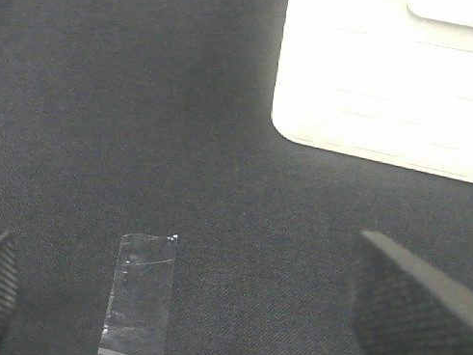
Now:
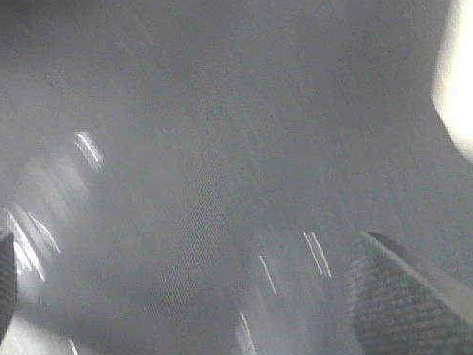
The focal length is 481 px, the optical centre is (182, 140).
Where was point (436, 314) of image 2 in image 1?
on the gripper
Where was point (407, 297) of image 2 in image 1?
on the gripper
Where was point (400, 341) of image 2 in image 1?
on the gripper
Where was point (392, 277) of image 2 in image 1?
on the gripper
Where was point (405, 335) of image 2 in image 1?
on the gripper
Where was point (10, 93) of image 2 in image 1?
out of view
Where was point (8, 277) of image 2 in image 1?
on the gripper
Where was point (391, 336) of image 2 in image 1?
on the gripper
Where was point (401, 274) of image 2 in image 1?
on the gripper
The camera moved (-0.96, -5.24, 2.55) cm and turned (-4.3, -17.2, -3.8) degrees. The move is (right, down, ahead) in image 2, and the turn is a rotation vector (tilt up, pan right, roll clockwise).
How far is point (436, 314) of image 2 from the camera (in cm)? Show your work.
Same point in image 1: it moves with the camera, so can't triangulate
Estimated depth ≈ 8.5 cm
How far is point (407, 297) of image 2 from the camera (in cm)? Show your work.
Same point in image 1: it moves with the camera, so can't triangulate
Estimated depth ≈ 9.4 cm
